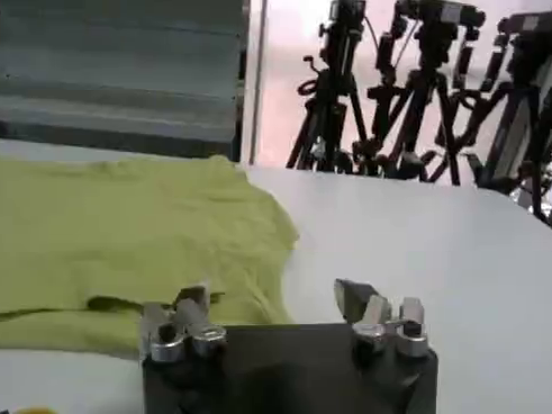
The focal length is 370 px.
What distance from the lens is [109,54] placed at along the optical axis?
4.018 ft

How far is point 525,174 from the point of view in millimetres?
1073

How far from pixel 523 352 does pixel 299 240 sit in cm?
19.3

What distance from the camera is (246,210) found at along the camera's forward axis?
40.1 cm

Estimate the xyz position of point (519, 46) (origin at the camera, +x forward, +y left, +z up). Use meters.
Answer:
(1.042, -0.674, 0.442)

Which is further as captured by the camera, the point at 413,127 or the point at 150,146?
the point at 150,146

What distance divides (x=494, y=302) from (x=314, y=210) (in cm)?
19.4

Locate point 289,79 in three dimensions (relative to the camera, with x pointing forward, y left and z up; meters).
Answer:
(1.267, -0.044, 0.430)

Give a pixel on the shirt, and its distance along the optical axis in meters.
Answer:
(72, 243), 0.312 meters

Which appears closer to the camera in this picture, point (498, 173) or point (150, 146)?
point (498, 173)

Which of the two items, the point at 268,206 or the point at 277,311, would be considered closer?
the point at 277,311

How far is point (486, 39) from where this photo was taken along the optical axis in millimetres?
1374

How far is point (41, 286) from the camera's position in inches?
10.20

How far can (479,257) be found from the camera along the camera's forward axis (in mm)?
368

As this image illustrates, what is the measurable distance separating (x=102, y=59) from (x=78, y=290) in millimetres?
1198

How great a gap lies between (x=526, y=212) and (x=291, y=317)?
39.8cm

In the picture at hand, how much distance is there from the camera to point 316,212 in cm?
41.9

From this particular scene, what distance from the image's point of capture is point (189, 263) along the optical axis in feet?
0.999
